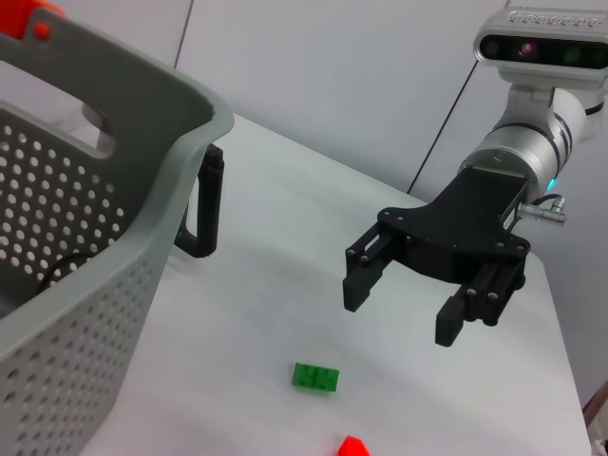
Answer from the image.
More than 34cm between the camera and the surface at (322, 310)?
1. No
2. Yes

2

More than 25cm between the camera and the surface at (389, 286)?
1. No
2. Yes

2

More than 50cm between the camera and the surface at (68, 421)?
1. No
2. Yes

1

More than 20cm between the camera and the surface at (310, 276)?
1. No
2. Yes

2

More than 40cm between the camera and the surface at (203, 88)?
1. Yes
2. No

2

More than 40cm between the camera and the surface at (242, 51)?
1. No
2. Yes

2

